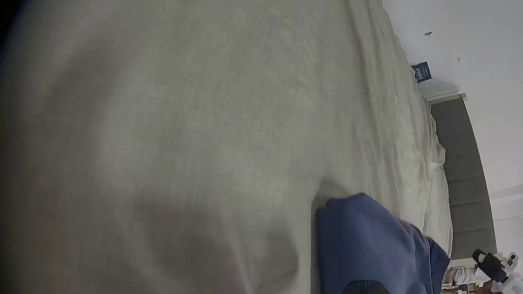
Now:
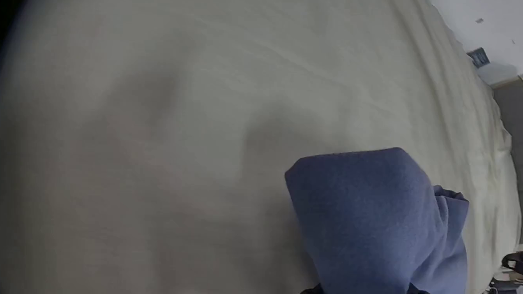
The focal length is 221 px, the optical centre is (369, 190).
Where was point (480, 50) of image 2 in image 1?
[424, 64]
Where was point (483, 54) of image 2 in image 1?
[426, 68]
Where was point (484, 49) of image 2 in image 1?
[428, 64]
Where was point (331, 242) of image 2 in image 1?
moved
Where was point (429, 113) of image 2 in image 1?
[346, 61]
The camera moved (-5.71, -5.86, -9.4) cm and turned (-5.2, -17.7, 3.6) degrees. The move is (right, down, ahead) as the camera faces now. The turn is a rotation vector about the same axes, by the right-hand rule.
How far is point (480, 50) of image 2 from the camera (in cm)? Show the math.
Same point in image 1: (424, 64)
Lens distortion: too large to triangulate
Estimated depth ≈ 111.7 cm
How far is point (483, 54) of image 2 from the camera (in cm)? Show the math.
Same point in image 1: (426, 68)
Lens distortion: too large to triangulate
Estimated depth ≈ 115.2 cm
